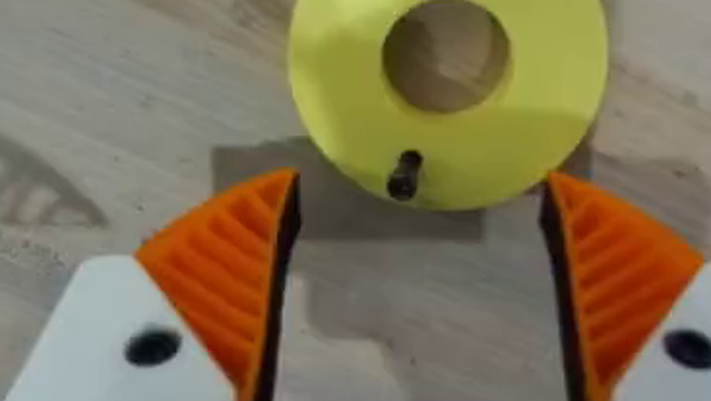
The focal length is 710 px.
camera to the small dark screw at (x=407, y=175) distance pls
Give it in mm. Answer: 194 mm.
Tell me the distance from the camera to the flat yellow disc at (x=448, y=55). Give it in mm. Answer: Maybe 203 mm.
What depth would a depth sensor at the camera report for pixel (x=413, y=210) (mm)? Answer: Pixel (x=413, y=210) sits about 228 mm away.
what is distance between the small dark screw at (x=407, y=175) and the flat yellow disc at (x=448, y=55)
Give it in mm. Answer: Just about 39 mm.
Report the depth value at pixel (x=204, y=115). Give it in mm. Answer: Approximately 220 mm.
